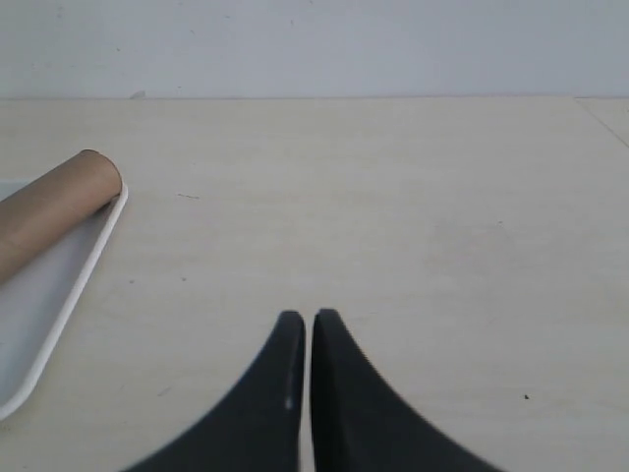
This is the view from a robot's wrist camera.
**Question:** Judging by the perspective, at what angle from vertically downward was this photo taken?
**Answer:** 51 deg

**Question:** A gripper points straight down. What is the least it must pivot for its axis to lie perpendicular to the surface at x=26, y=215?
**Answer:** 28 deg

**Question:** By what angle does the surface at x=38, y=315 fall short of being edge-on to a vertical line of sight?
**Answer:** 87 deg

